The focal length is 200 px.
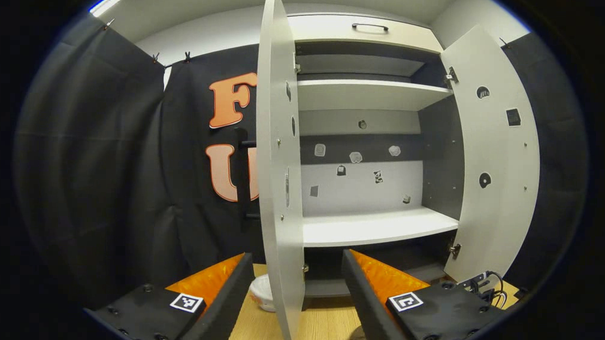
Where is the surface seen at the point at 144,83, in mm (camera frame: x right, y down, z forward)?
(-900, -557, 697)

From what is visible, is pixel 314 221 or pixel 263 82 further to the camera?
pixel 314 221

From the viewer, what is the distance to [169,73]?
36.42 inches

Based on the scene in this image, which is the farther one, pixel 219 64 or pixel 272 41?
pixel 219 64

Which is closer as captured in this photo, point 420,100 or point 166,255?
point 420,100

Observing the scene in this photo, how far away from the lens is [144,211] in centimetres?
68.2

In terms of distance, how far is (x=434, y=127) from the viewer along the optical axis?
0.561 m

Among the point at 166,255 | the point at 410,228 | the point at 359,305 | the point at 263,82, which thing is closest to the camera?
the point at 359,305

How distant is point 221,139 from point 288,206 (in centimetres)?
79.8

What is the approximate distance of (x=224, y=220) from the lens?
91.2 centimetres

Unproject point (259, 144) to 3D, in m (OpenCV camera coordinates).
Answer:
(-0.043, -0.029, 0.185)

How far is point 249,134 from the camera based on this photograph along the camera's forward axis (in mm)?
907

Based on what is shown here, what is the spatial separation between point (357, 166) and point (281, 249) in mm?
565

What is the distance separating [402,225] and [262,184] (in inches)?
19.03

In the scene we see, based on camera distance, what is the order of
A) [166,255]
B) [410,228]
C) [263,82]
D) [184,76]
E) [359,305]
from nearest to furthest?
[359,305]
[263,82]
[410,228]
[166,255]
[184,76]

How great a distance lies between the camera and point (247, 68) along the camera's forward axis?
924mm

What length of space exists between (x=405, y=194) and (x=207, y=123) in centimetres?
103.9

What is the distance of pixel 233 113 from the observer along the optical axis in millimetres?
916

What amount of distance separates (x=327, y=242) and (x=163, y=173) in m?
0.926

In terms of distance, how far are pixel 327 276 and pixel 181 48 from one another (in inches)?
73.25

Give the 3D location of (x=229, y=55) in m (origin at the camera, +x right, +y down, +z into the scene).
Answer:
(-0.446, -0.803, 0.927)

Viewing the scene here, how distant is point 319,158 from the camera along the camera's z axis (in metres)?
0.710

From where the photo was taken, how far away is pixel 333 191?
71.3cm
